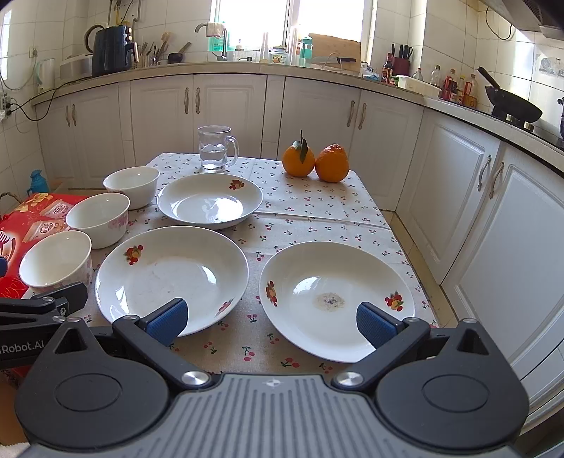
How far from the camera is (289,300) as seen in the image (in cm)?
30.2

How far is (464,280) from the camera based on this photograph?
2.706 ft

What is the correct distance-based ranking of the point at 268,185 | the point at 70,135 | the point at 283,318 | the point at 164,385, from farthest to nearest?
1. the point at 70,135
2. the point at 268,185
3. the point at 283,318
4. the point at 164,385

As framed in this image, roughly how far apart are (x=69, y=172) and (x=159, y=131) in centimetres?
80.7

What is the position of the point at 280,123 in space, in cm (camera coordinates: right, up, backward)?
(3.8, 59.7, -122.9)

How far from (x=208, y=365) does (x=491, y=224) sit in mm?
970

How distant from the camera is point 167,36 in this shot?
123.7 centimetres

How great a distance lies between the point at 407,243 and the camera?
4.325 ft

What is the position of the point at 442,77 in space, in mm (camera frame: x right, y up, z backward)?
(1045, 1015, -1121)

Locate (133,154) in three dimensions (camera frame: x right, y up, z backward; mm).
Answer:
(-817, 513, -1319)

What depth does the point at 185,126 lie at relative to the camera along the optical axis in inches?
48.63

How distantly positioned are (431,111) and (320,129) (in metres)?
0.608

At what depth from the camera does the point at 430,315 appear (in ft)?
0.967

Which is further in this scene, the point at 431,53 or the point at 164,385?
the point at 431,53

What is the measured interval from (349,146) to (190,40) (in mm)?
1273

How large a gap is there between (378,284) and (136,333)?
0.303 m

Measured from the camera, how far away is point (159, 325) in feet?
0.320

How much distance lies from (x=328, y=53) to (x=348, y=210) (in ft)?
4.571

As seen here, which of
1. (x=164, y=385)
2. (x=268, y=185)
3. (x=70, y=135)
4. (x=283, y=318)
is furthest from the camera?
(x=70, y=135)

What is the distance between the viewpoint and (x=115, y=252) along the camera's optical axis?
29.0 cm

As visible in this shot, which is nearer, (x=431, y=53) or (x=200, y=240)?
(x=200, y=240)

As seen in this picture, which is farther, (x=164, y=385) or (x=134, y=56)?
(x=134, y=56)

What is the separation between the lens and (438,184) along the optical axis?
3.397 ft
